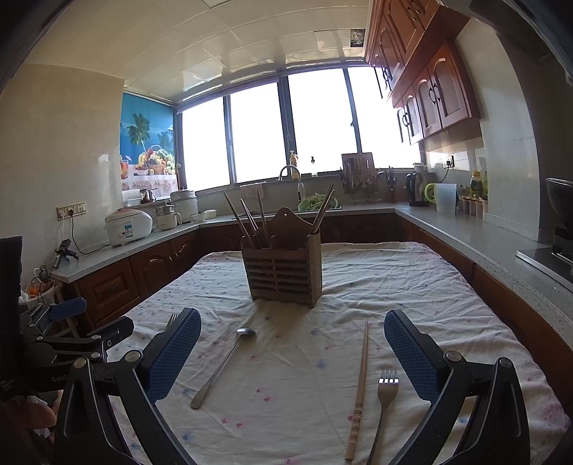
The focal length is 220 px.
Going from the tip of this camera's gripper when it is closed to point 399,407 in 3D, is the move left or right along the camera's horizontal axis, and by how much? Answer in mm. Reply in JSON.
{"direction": "right", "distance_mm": 114}

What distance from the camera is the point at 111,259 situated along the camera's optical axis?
33.23 inches

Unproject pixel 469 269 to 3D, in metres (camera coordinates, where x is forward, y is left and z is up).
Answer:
(0.452, -0.486, -0.065)

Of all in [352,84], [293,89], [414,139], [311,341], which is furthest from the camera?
[293,89]

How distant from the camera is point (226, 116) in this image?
207.6cm

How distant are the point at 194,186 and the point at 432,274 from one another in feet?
8.381

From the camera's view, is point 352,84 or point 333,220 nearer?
point 333,220

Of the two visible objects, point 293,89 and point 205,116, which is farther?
point 205,116

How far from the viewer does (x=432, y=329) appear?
27.5cm

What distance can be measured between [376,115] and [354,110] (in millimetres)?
226

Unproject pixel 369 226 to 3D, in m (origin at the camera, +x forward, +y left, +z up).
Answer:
(1.365, -0.504, 0.120)

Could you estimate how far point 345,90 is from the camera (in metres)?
1.781

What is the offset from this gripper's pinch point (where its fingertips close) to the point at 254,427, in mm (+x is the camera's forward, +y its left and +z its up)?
(42, 40, -155)

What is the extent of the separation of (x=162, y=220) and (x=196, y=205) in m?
0.453

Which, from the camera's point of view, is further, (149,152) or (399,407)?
(149,152)

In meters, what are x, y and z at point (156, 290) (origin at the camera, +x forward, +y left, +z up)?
(1.158, 0.828, -0.278)

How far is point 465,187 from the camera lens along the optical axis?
0.985m

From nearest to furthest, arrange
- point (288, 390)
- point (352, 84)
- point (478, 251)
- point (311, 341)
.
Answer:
point (288, 390), point (311, 341), point (478, 251), point (352, 84)

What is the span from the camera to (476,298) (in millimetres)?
308

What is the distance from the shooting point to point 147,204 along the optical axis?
5.353 ft

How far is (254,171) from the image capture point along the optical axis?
2.203 metres

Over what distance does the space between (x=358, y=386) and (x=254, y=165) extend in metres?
2.265

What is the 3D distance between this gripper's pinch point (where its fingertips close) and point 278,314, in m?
0.285

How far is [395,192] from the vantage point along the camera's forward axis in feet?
5.304

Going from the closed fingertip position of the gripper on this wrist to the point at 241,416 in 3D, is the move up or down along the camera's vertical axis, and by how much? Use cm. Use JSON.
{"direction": "down", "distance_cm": 15.3}

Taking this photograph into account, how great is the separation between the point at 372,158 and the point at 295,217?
154.3cm

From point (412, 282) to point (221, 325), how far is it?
41.2 centimetres
